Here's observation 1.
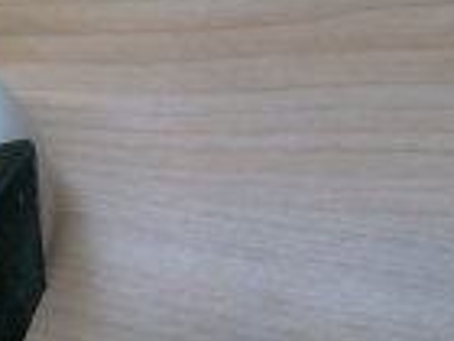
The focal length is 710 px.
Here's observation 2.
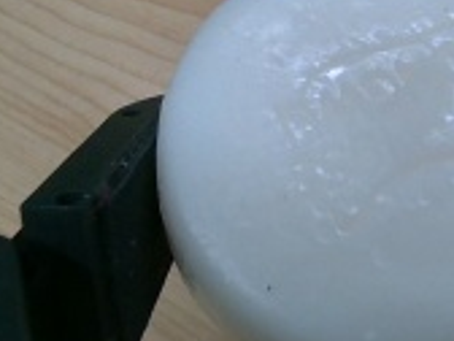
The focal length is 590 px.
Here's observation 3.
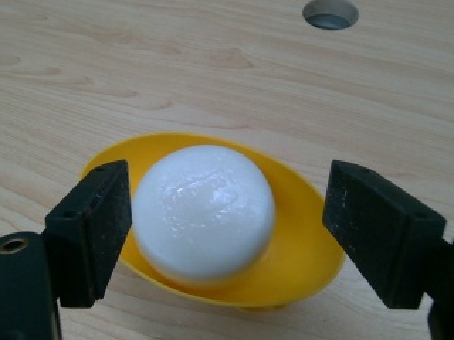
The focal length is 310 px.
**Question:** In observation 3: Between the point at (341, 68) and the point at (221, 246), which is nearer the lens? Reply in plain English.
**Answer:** I'd say the point at (221, 246).

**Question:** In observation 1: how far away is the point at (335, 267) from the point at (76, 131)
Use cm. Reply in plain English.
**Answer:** ~6.9 cm

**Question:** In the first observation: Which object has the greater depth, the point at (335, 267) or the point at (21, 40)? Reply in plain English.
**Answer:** It would be the point at (21, 40).

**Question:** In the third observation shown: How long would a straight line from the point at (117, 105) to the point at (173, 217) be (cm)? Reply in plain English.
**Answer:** Close to 15.4 cm.

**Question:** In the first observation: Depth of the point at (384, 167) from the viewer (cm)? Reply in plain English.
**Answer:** I'd say 15.2 cm.

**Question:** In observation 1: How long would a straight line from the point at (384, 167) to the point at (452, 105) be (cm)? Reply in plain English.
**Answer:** I get 2.3 cm.

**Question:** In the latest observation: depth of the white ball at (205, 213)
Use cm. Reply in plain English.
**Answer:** 13.1 cm or so.

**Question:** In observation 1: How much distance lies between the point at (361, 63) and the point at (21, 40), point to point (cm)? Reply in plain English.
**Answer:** 8.8 cm

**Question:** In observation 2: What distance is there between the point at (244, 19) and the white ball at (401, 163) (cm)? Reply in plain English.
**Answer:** ~2.9 cm

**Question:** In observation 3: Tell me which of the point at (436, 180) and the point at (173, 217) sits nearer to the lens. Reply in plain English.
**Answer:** That would be the point at (173, 217).

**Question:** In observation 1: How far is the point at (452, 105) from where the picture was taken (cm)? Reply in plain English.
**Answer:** Roughly 15.8 cm from the viewpoint.

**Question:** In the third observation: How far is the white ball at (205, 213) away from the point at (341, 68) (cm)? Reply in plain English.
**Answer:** Approximately 19.3 cm.

